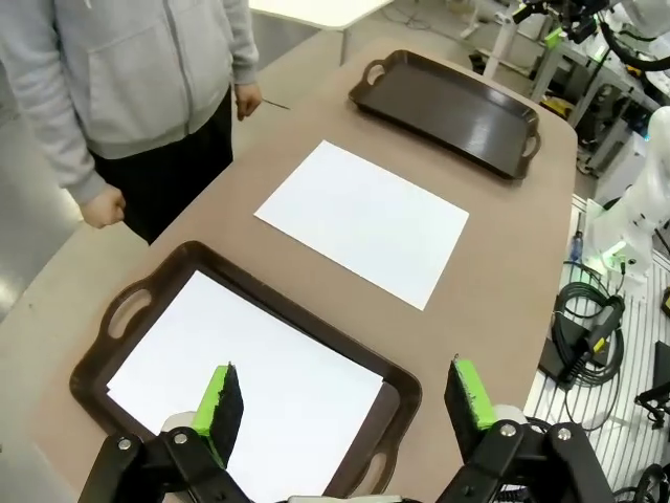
How far from the camera would you say the floor at (x=42, y=362) is? 1.155 meters
How far from the camera would you say pixel (x=517, y=438) is? 0.090 meters
How far from the camera would you say pixel (x=136, y=78) is? 0.465 meters
How far from the camera would you say pixel (x=318, y=476) is? 0.404 meters
How far from the camera would you say pixel (x=488, y=108) is? 0.792 meters
How far from the camera would you say pixel (x=85, y=281) is? 1.350 meters
Say the depth of pixel (x=423, y=383). 0.478 meters
Pixel (x=152, y=294) — depth? 0.483 meters
